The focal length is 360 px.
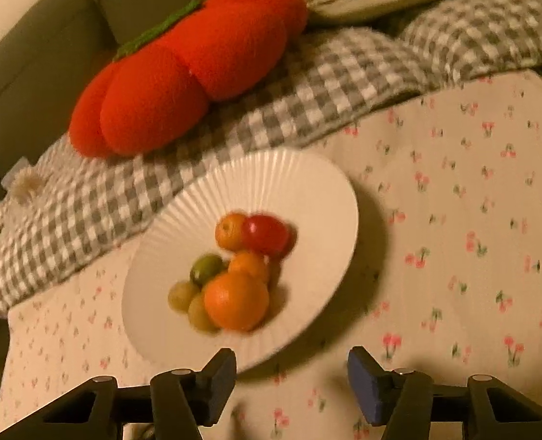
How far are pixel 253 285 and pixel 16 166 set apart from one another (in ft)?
2.027

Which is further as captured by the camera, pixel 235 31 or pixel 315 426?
pixel 235 31

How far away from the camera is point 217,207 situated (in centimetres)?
33.7

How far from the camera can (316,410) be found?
0.194 m

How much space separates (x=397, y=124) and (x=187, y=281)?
233 millimetres

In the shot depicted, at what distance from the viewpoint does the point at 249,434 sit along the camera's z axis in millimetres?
203

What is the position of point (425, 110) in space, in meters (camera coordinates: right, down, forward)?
(0.143, -0.107, 0.308)

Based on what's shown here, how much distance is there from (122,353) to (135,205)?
17.6 centimetres

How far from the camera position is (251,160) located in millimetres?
330

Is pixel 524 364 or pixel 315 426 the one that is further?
pixel 315 426

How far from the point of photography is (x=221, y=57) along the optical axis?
0.342 meters

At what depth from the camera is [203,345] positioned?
0.782ft

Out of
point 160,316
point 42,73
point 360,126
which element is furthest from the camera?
point 42,73

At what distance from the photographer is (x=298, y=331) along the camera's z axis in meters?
0.193

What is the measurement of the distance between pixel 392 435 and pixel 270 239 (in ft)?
0.693

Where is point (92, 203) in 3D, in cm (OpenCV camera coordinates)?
(-23.2, -2.8, 42.8)

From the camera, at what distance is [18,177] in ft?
1.883

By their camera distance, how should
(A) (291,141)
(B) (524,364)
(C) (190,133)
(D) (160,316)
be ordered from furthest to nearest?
(C) (190,133)
(A) (291,141)
(D) (160,316)
(B) (524,364)

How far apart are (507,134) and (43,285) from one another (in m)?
0.599

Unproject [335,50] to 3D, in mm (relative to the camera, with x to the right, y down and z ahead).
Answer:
(76, -212, 406)

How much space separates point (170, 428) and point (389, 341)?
0.171 metres

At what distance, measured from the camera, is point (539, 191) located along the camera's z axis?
0.698 ft
